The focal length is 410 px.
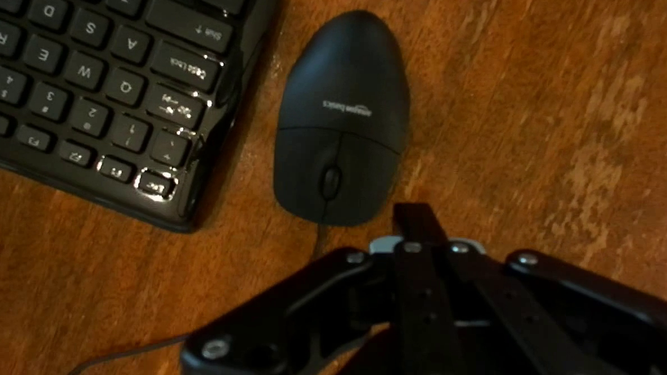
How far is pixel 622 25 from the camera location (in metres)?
0.21

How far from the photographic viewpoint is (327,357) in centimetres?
11.3

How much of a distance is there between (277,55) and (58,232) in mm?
146

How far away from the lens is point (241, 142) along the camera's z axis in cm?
21.4

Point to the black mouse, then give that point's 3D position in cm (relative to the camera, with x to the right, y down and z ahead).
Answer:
[343, 118], at (0.5, -3.0, 18.1)

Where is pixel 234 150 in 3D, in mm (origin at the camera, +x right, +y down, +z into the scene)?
(-51, -19, 214)

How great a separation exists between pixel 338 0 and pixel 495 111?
0.10 metres

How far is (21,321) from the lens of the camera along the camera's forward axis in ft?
0.72

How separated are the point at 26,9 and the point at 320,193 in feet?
0.51

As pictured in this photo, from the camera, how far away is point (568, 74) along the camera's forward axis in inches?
8.49

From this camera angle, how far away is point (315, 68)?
18.6cm

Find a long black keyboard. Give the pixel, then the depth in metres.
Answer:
[86,90], 0.188 metres

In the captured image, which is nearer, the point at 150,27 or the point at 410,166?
the point at 150,27

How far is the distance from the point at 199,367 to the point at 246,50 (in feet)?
0.50

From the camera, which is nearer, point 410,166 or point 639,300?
point 639,300

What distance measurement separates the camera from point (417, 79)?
0.21 metres

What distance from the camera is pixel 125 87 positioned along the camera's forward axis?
7.36 inches

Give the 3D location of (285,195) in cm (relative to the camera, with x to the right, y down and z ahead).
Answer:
(-2.3, 0.4, 19.9)
